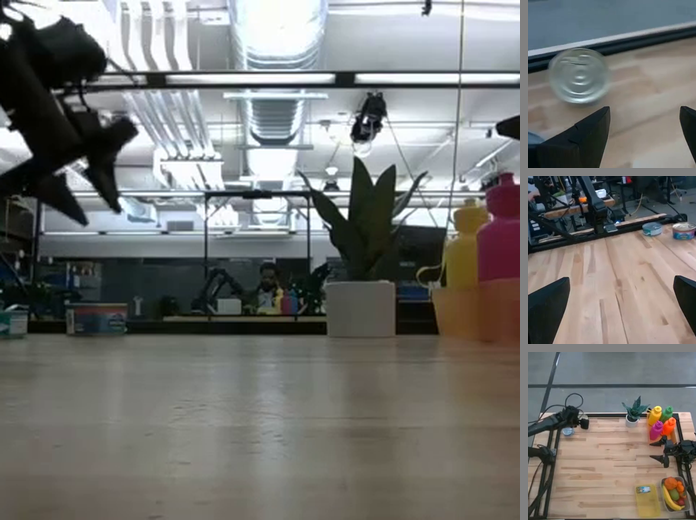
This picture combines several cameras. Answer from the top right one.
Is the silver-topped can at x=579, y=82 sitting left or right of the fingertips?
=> Left
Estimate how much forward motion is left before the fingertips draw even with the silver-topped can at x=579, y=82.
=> 10.7 cm
